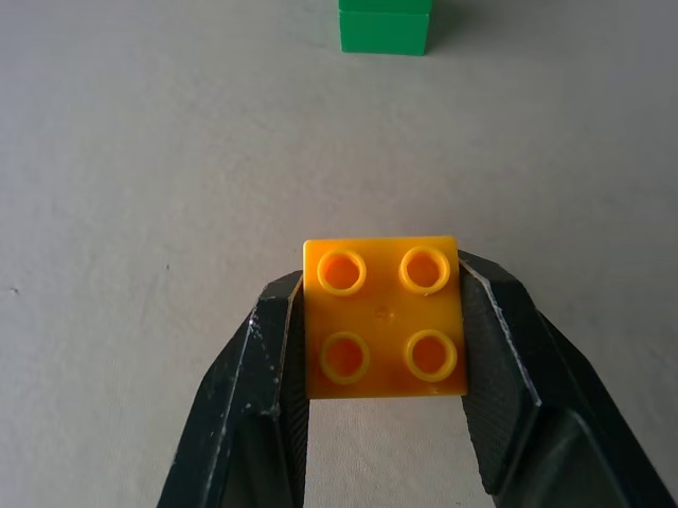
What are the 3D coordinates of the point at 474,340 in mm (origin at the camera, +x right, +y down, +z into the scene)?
(26, 17, 81)

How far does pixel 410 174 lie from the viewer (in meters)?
0.14

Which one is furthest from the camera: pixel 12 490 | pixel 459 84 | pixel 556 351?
pixel 459 84

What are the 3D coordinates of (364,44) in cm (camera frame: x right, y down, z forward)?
(0.9, -7.6, 15.0)

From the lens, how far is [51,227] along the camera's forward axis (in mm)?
143

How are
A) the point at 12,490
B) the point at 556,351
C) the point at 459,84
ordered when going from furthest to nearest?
1. the point at 459,84
2. the point at 12,490
3. the point at 556,351

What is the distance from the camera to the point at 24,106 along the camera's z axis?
16.1 cm

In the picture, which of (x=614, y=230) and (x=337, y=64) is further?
(x=337, y=64)

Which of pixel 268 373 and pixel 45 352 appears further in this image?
pixel 45 352

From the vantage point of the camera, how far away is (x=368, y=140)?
5.65 inches

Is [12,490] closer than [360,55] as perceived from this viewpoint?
Yes

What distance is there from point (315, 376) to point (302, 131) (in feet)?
0.30

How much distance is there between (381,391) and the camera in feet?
0.28

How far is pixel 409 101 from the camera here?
146 mm

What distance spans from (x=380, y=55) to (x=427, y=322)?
0.11 metres

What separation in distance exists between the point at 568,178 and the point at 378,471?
10.3cm

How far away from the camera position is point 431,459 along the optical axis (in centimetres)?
10.0

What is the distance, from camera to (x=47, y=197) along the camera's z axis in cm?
14.7

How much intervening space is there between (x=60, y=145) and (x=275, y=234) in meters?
0.09

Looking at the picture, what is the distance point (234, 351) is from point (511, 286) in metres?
0.05

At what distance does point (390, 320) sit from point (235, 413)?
0.04 m

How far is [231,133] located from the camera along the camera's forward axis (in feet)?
0.49

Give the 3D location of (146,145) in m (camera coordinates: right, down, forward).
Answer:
(-0.070, -0.040, 0.150)
